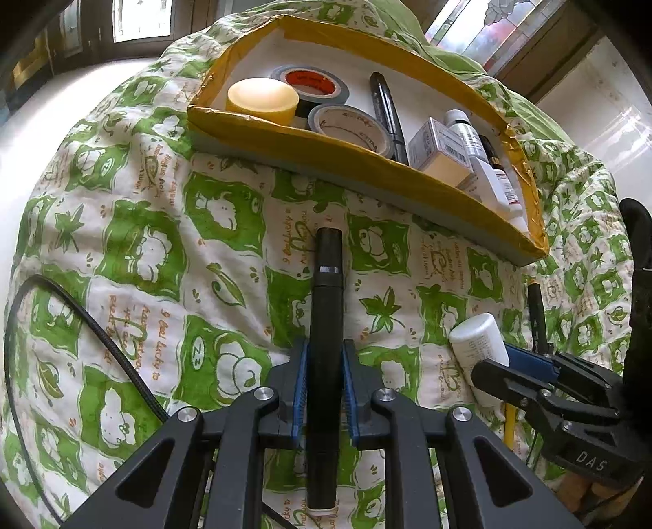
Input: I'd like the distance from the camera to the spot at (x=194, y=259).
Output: Somewhere near 0.097 metres.
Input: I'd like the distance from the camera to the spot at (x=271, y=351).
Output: Somewhere near 0.103 metres.
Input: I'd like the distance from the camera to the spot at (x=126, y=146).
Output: Somewhere near 0.090 metres.
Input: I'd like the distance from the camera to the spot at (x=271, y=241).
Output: Somewhere near 0.118 metres.
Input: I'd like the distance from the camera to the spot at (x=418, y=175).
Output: Somewhere near 0.115 metres.
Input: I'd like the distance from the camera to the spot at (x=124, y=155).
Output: Somewhere near 0.089 metres.
